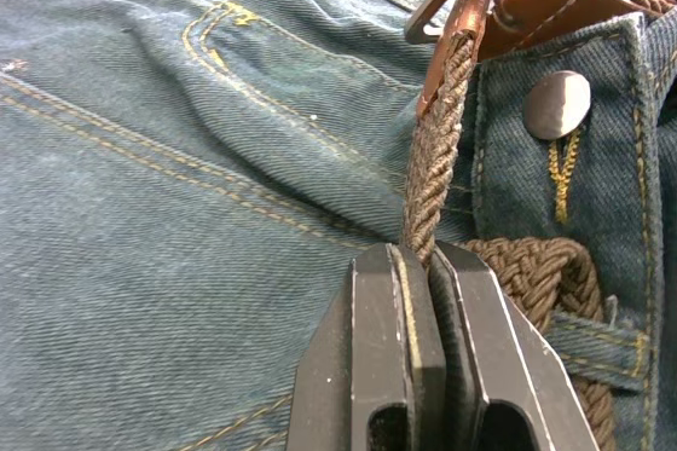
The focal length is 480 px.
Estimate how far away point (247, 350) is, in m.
0.12
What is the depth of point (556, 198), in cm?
11.2
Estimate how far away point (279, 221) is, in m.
0.14
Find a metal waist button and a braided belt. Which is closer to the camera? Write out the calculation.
Metal waist button: at (557, 104), depth ~ 11.5 cm
Braided belt: at (435, 144), depth ~ 9.2 cm
Comparison: 9.2 < 11.5
Answer: braided belt
